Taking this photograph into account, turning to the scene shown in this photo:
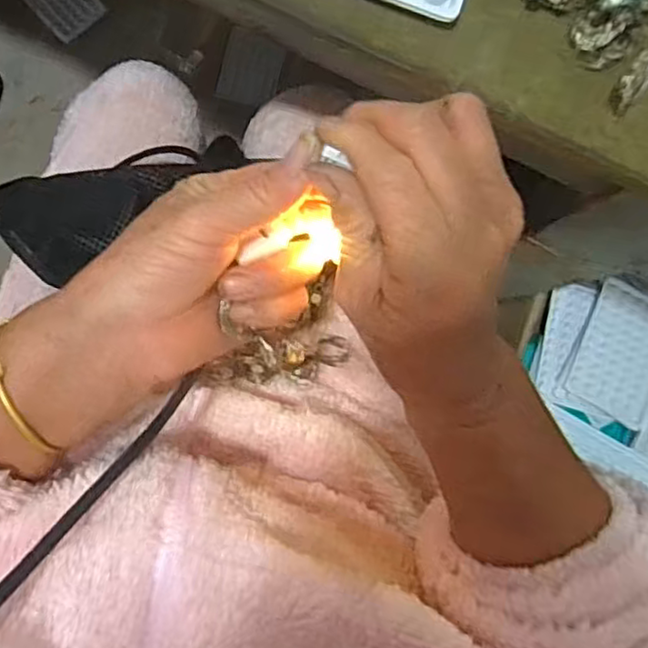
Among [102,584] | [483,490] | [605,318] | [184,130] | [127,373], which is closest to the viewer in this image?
[102,584]

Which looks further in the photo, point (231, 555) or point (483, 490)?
point (483, 490)

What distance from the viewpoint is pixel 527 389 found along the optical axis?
1.042ft

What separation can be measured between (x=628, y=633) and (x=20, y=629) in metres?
0.232

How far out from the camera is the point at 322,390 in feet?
1.439

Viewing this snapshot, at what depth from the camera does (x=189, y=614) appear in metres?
0.254

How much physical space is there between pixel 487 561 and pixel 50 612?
0.187 m

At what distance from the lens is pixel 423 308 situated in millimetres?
245

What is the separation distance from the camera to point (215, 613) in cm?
25.8

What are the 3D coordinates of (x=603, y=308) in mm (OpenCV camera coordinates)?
(291, -22, 760)

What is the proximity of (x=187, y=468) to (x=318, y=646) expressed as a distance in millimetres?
84

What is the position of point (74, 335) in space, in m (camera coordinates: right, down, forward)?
(-0.100, 0.005, 0.258)

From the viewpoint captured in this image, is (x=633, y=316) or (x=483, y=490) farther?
(x=633, y=316)

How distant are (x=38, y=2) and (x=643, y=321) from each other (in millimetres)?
978

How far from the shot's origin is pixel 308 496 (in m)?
0.376

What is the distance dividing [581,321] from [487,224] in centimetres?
56.1

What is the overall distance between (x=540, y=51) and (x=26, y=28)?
0.954m

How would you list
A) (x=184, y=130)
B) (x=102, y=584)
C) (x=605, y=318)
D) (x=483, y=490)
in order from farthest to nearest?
(x=605, y=318) → (x=184, y=130) → (x=483, y=490) → (x=102, y=584)

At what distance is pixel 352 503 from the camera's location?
1.252 ft

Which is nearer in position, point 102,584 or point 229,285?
point 102,584

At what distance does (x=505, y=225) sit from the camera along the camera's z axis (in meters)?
0.253

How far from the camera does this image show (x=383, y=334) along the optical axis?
263mm

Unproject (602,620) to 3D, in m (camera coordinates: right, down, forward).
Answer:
(0.107, 0.115, 0.303)
